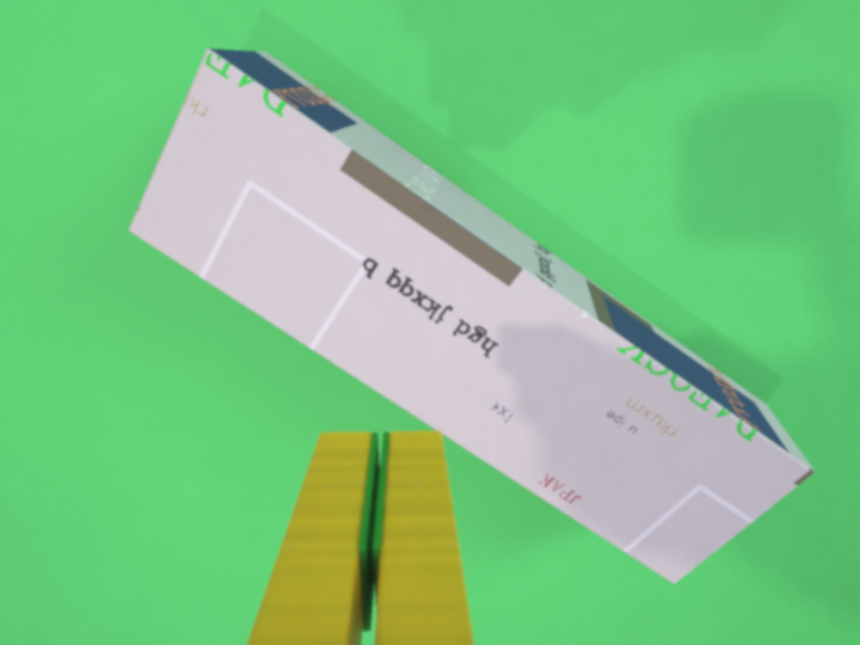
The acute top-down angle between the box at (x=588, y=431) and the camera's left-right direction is 34 degrees.
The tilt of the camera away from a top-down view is 24 degrees.
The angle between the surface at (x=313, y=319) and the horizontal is 0 degrees.
